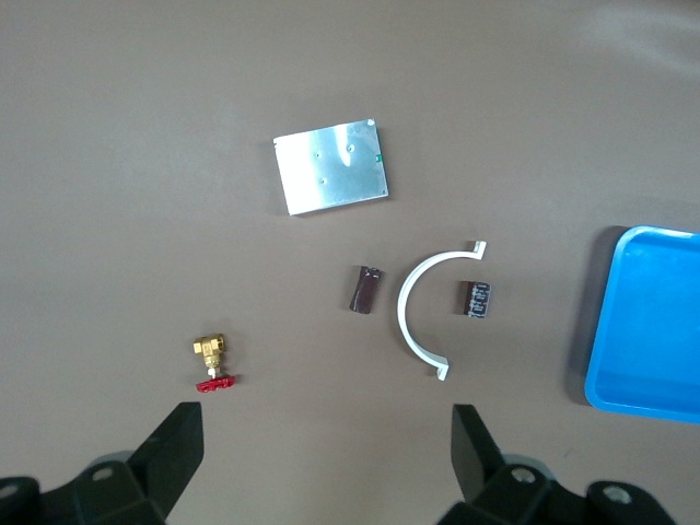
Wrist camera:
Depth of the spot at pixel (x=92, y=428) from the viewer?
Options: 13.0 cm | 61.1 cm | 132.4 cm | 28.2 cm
61.1 cm
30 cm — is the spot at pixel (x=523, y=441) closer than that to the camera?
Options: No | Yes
No
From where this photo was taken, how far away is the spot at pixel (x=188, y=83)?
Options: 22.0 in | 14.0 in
22.0 in
